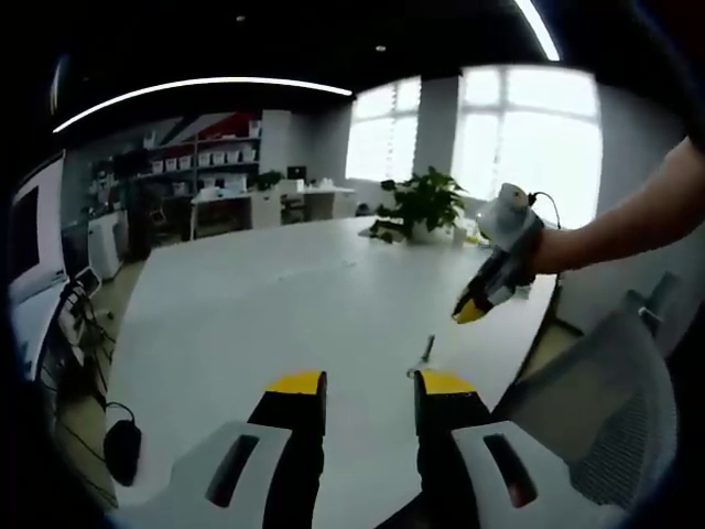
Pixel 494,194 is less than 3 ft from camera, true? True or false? False.
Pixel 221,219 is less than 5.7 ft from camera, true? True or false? False.
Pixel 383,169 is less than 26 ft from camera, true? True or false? True.
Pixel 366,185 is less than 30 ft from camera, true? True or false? True.
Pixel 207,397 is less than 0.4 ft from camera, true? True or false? False.
